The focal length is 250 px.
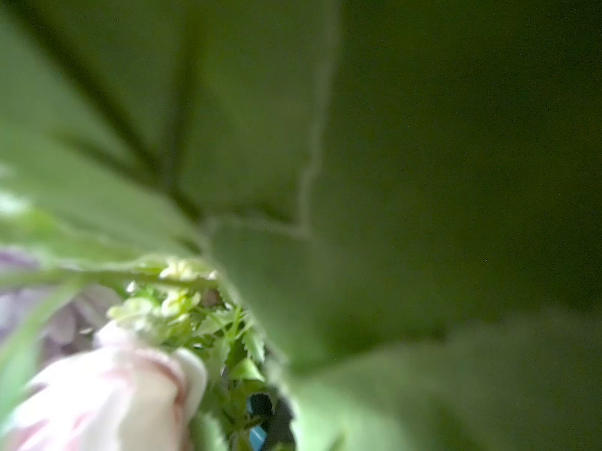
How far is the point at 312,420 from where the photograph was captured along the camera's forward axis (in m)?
0.07

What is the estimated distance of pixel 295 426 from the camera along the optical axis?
0.07 m

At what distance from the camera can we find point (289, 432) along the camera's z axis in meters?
0.20

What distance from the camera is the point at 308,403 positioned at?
0.226ft

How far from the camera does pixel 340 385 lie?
67 millimetres
